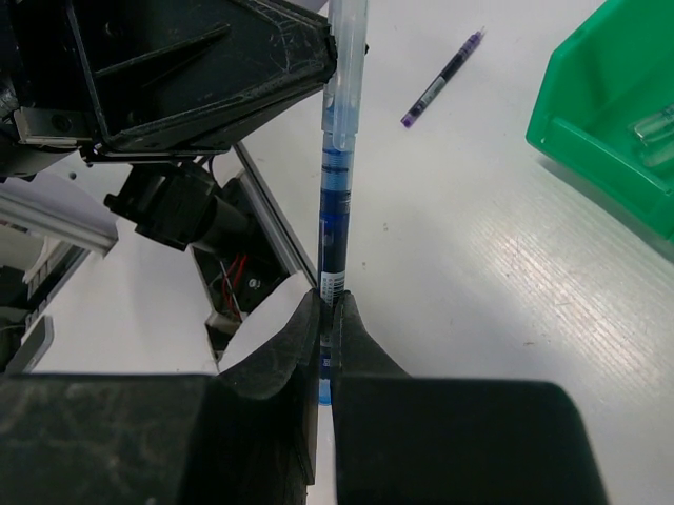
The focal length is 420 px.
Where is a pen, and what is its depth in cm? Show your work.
Pixel: (471, 44)
Endpoints: (404, 125), (484, 29)
Span in pixels = sqrt((484 - 404)**2 + (125 - 29)**2) = 125 px
True span ~ 12.5 cm
Depth = focal length * true span / span in pixels = 420 * 12.5 / 125 = 42.0 cm
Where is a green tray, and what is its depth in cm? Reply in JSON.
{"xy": [609, 76], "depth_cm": 28.5}
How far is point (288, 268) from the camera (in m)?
0.441
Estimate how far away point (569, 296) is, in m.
0.278
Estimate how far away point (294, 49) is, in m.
0.113
